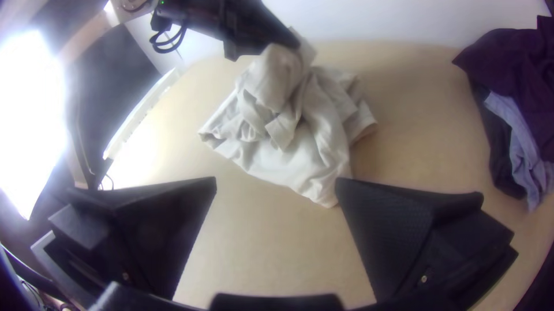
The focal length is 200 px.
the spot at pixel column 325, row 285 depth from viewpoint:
0.16 m
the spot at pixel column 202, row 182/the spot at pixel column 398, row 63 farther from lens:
the spot at pixel column 398, row 63
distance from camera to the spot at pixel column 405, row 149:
0.22 m
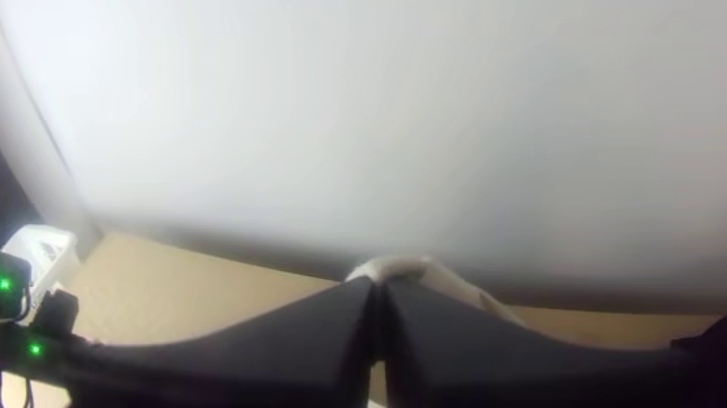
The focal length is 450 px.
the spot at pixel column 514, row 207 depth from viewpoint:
0.59 m
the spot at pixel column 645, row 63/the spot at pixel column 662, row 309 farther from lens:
the spot at pixel column 662, row 309
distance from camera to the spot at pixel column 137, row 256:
0.78 m
